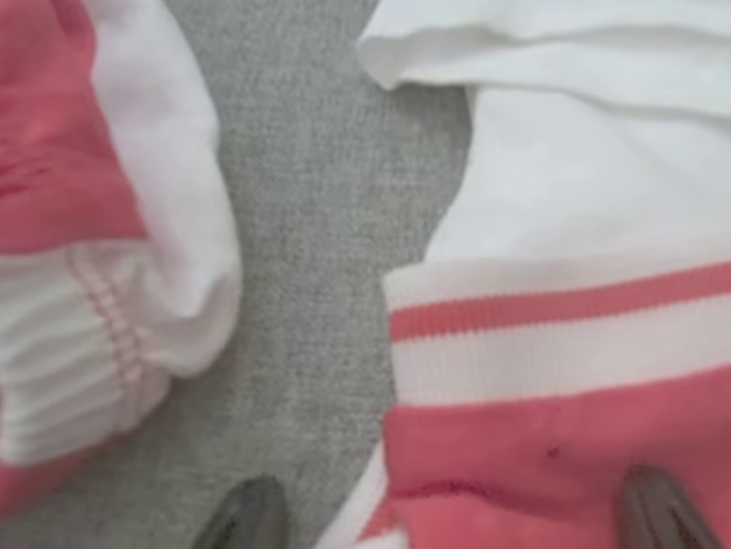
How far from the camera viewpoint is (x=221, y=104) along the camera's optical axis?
0.150m

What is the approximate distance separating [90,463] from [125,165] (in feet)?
0.126

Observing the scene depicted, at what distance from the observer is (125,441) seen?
0.351 ft

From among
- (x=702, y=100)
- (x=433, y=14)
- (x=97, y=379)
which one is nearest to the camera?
(x=97, y=379)

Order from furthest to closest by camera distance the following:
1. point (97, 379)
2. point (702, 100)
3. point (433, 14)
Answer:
point (433, 14), point (702, 100), point (97, 379)

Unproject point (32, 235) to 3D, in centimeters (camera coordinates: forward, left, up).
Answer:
(8.9, 3.2, 0.3)

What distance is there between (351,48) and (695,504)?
0.099 m

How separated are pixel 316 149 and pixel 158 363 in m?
0.053

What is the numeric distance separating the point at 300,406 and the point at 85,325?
0.030 meters

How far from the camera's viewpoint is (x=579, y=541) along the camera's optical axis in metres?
0.095

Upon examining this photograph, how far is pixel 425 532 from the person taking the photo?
0.304ft

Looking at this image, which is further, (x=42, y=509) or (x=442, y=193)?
(x=442, y=193)

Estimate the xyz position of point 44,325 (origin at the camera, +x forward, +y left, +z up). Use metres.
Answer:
(0.086, 0.031, -0.005)

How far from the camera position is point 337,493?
10.1 cm

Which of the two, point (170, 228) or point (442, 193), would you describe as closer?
point (170, 228)

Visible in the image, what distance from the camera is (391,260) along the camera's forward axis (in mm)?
124

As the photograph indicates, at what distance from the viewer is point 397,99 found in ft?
0.485

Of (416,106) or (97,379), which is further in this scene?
(416,106)

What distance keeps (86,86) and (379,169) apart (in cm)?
4.3

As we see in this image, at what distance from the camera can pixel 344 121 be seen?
0.145 metres

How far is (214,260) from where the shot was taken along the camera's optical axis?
0.108 meters

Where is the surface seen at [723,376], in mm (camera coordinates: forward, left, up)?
(101, -44, -12)

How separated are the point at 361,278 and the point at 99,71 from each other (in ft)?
0.157
